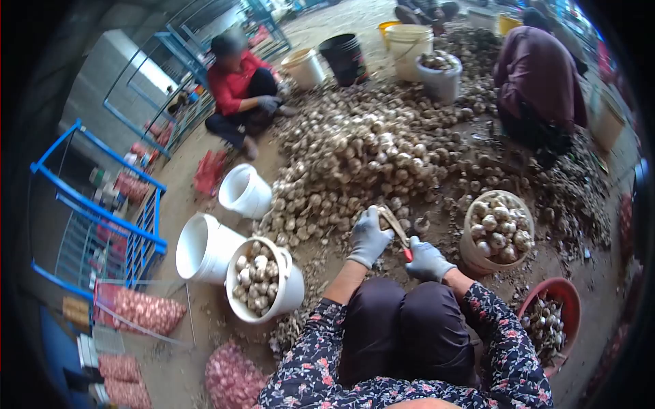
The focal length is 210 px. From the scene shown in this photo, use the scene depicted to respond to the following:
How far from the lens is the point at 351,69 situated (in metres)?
1.204

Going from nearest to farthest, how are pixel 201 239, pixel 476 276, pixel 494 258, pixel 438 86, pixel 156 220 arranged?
pixel 494 258, pixel 476 276, pixel 201 239, pixel 438 86, pixel 156 220

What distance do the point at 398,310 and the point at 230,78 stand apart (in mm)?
1545

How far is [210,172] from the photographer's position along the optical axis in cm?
167.5

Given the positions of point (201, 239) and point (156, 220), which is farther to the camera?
point (156, 220)

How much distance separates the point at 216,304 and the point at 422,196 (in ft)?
4.233

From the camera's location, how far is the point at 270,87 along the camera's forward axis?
4.038ft

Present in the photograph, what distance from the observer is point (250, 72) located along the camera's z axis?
1161 millimetres

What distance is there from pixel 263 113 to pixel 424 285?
1717 millimetres

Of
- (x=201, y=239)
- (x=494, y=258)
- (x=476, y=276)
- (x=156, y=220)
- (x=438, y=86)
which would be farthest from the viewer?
(x=156, y=220)

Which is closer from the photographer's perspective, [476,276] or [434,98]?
[476,276]

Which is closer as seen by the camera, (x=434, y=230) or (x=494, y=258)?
(x=494, y=258)

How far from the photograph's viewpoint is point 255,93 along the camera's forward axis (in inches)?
49.32

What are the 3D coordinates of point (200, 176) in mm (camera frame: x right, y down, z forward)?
(-1176, -322, 1655)

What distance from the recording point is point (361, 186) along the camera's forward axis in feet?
2.940

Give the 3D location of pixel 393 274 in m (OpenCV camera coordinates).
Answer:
(0.257, 0.246, 0.776)

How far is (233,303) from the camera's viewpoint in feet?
2.365

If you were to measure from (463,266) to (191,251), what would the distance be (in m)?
1.135

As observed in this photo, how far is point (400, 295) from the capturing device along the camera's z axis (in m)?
0.364

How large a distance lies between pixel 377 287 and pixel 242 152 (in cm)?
153.0

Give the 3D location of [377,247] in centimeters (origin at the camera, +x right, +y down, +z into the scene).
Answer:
(10.5, 7.6, 43.8)

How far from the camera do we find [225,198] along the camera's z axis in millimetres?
1065

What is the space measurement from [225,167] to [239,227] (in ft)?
2.202
